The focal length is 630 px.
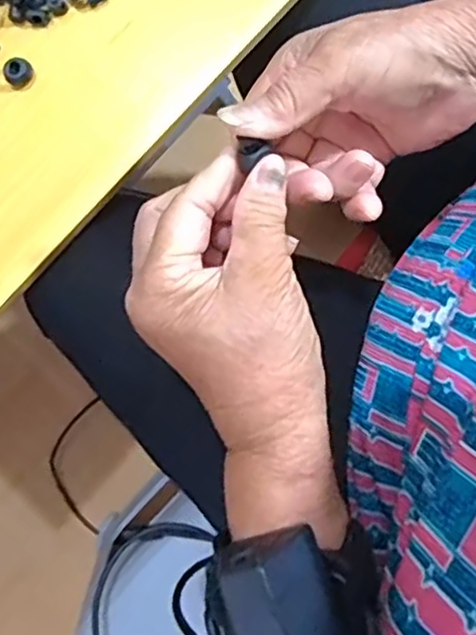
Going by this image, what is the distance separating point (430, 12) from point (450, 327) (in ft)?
0.452

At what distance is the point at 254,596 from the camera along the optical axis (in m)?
0.217

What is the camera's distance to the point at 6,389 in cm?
92.7

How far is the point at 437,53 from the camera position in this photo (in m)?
0.244

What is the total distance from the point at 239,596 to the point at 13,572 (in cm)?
77.3

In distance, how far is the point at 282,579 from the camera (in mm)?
219

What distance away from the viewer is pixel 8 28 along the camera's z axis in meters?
0.391

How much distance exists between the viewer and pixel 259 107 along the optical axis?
26.1 centimetres

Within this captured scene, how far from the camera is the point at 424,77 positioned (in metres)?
0.251

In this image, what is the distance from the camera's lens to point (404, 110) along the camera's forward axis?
26.9 cm

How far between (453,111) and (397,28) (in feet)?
0.165

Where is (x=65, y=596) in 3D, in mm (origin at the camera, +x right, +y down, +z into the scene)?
(-216, 338, 908)

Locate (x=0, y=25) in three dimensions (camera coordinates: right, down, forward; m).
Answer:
(-0.154, -0.190, 0.390)

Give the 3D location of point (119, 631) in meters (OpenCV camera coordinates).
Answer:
(-0.097, 0.252, 0.602)

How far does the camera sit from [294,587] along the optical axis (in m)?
0.221

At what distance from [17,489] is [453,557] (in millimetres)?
785
